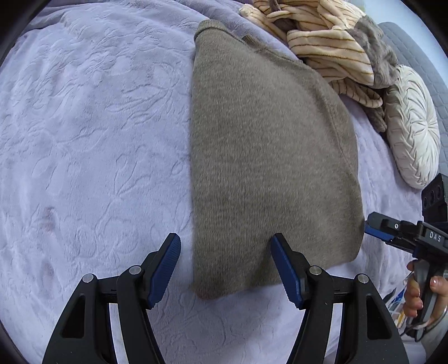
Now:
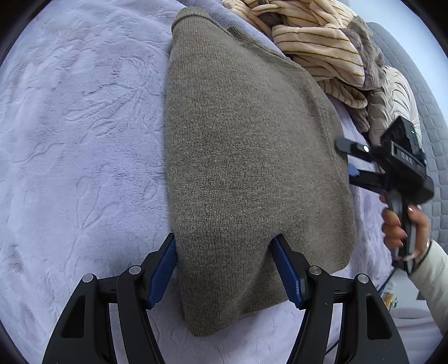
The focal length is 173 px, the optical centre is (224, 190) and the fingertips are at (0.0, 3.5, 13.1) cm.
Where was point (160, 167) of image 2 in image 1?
[186, 150]
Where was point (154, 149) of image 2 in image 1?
[182, 136]
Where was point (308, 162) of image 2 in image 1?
[314, 151]
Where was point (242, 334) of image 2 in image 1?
[247, 310]
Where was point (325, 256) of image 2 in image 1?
[333, 244]
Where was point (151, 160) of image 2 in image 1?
[179, 145]
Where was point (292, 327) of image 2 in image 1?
[297, 315]
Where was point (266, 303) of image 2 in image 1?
[272, 281]
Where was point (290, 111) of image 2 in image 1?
[297, 106]
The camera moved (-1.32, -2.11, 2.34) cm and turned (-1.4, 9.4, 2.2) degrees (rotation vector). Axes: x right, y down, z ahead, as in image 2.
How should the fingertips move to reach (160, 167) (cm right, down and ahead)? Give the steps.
Same point in image 1: (186, 150)
Lens distortion: small
With the camera's turn undone = (186, 150) rotated by (1.4, -9.4, -2.2) degrees = (153, 145)
Shift in y = 145 - 167 = -22 px
Pixels from centre = 145 - 190 = -45 px
Depth = (focal length * move down - pixels from centre * move ahead) / shift = (173 * (-2.11) - (-45) * 2.34) / (-22) = (-365.03 - (-105.3)) / (-22) = -259.73 / (-22) = 11.8 cm
Right of the camera: about -4.6 cm
Down from the camera: about -1.6 cm
Offset = (right, down, depth) - fingertips = (-4.6, -1.6, 11.8) - (0.0, 3.5, 13.1) = (-4.6, -5.1, -1.3) cm
Would the fingertips close on that exact spot? no
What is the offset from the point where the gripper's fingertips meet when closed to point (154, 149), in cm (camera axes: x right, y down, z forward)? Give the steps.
Same point in image 1: (182, 136)
Lens distortion: small
With the camera's turn undone = (182, 136) rotated by (1.4, -9.4, -2.2) degrees = (148, 130)
Shift in y = 130 - 149 = -19 px
Pixels from centre = 130 - 190 = -60 px
Depth = (focal length * move down - pixels from centre * move ahead) / shift = (173 * (-2.11) - (-60) * 2.34) / (-19) = (-365.03 - (-140.4)) / (-19) = -224.63 / (-19) = 11.8 cm
Right of the camera: about -5.2 cm
Down from the camera: about -3.0 cm
Offset = (right, down, depth) - fingertips = (-5.2, -3.0, 11.8) - (0.0, 3.5, 13.1) = (-5.2, -6.5, -1.3) cm
Would the fingertips close on that exact spot? no
